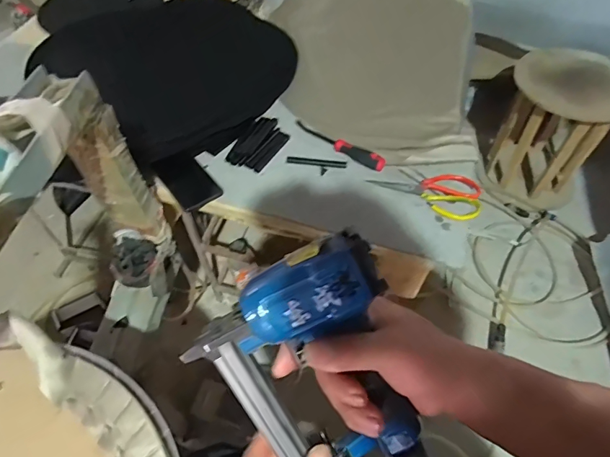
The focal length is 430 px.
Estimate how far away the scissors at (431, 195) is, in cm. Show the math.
Opposite edges: (366, 181), (475, 181)
Actual size across the view ≈ 19.4 cm
Size in the image = 475 - 366 = 109 px
Distance = focal length × actual size / size in the image = 430 × 19.4 / 109 = 76.5 cm
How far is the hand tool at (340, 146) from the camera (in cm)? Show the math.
Opposite edges: (295, 122), (384, 167)
Actual size across the view ≈ 19.0 cm
Size in the image = √((384 - 295)² + (167 - 122)²) = 100 px
Distance = focal length × actual size / size in the image = 430 × 19.0 / 100 = 81.7 cm
